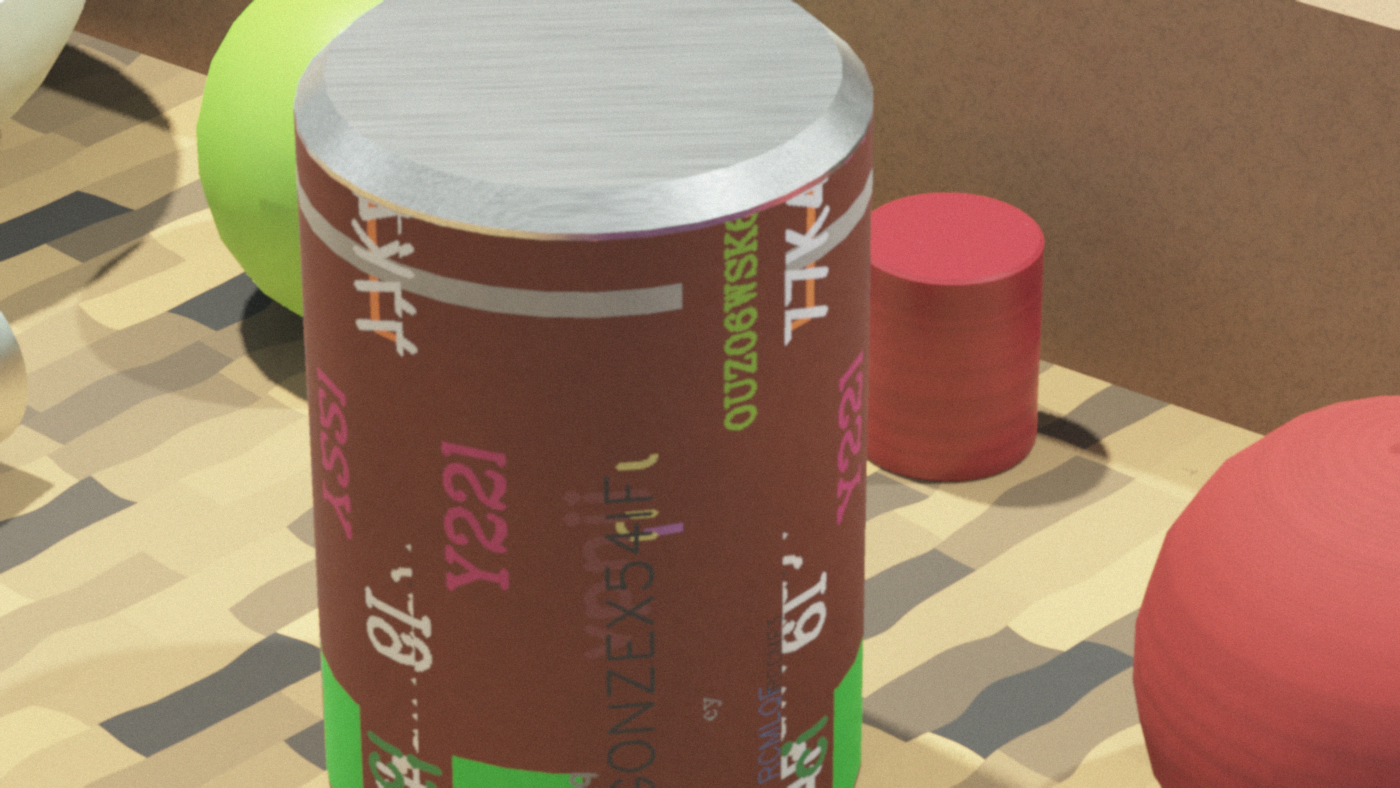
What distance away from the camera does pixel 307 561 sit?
0.717 m

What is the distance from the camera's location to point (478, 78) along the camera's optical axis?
2.000 ft

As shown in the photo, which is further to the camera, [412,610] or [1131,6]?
[1131,6]

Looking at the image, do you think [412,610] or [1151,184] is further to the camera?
[1151,184]

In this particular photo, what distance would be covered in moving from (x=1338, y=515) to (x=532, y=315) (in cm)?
10.5

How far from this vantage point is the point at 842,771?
65.0 centimetres

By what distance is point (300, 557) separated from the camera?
0.717 meters

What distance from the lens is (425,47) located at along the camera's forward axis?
61.7 centimetres

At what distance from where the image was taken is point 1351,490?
0.607m

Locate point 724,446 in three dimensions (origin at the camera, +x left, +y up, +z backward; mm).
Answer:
(-3, -7, -603)

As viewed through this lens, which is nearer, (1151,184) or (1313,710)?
(1313,710)

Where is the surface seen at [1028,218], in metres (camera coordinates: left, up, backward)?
(-0.050, 0.027, -0.734)

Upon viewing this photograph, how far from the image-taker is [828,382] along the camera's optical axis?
61.3 cm

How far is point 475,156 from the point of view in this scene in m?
0.591

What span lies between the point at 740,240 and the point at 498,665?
67 millimetres

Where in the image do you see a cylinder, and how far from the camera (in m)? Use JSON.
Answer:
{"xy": [953, 336], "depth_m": 0.722}

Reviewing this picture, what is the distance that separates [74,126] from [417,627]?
0.243 metres

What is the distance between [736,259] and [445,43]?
54mm
